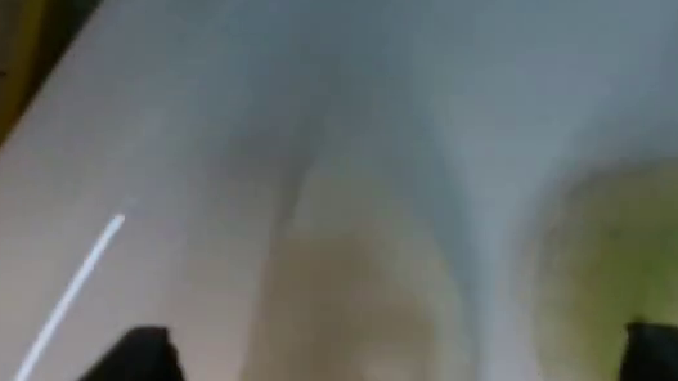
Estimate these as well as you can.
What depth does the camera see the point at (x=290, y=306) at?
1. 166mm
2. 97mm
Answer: 1. 166mm
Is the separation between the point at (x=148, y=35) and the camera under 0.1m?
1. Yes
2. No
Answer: 2. No
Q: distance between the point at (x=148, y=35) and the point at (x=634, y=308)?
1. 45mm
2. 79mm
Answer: 2. 79mm
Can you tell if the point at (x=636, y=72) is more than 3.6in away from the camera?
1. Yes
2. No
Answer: 1. Yes
